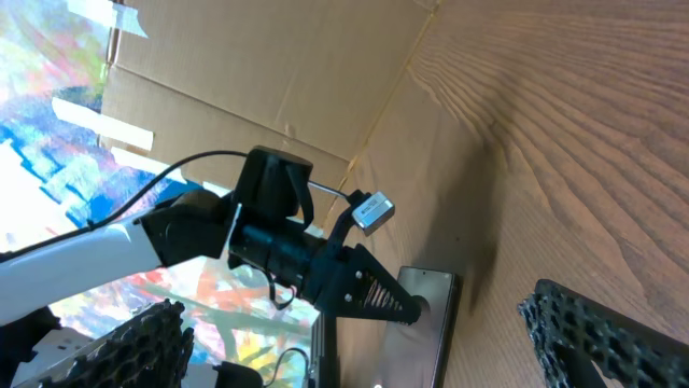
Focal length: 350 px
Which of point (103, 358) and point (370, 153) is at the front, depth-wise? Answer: Point (103, 358).
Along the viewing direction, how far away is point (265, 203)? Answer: 13.3 inches.
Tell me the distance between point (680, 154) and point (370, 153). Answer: 23.8 inches.
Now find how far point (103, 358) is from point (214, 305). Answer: 46.9 inches.
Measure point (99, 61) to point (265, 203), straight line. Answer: 27.7 inches.
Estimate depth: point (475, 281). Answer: 12.2 inches.
